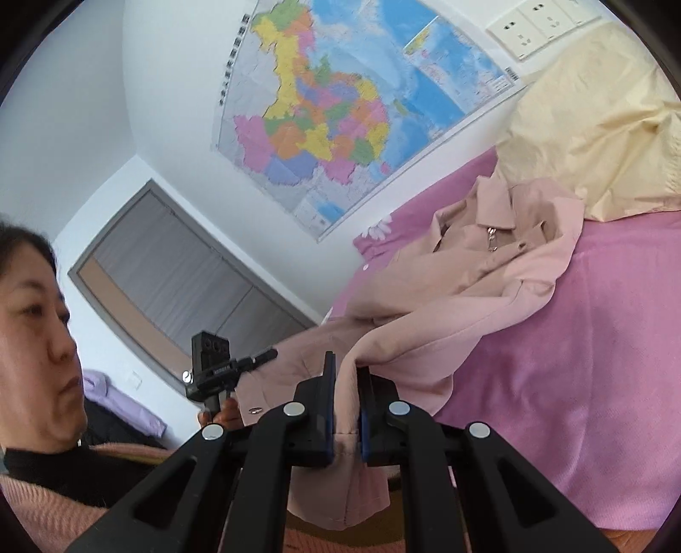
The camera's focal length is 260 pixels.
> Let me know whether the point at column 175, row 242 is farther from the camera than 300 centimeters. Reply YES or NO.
NO
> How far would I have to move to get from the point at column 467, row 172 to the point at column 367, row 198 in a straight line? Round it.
about 33 centimeters
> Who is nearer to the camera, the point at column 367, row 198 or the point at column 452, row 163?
the point at column 452, row 163
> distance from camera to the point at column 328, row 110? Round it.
about 54 centimeters
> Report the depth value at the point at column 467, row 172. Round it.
about 48 centimeters
